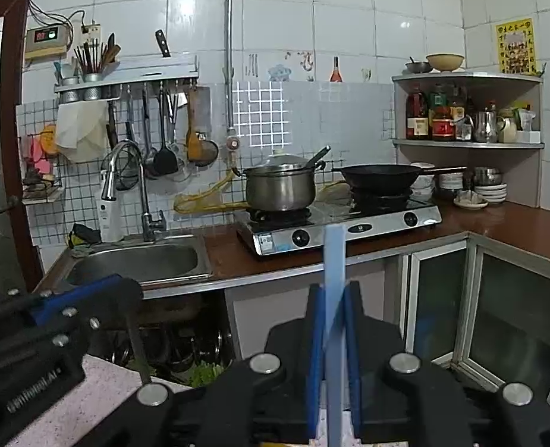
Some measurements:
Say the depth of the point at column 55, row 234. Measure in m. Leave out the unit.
1.400
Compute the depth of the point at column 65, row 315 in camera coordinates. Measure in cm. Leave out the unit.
14.7
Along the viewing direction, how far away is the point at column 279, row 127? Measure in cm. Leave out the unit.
156.7
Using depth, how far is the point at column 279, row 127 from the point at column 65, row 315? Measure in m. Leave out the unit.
1.497
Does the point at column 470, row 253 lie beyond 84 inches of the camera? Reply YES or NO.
NO
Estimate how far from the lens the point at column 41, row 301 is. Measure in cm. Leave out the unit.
16.6
